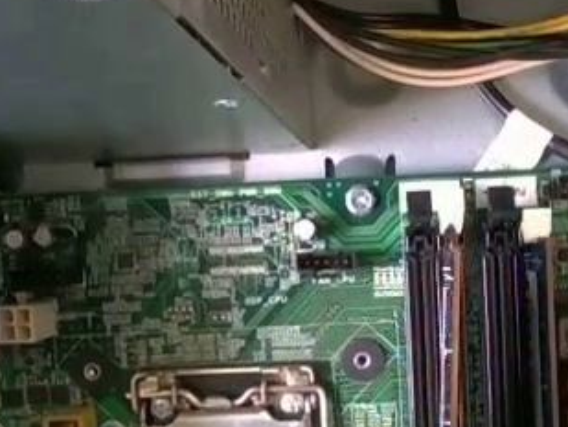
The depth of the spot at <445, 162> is 0.203 m.
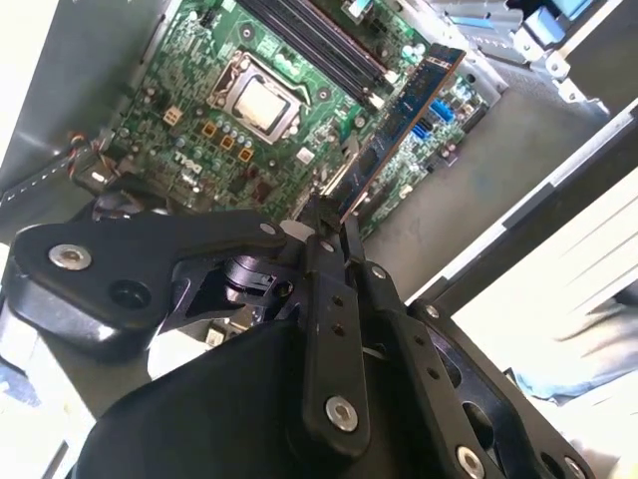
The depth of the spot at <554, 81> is 0.204 m.
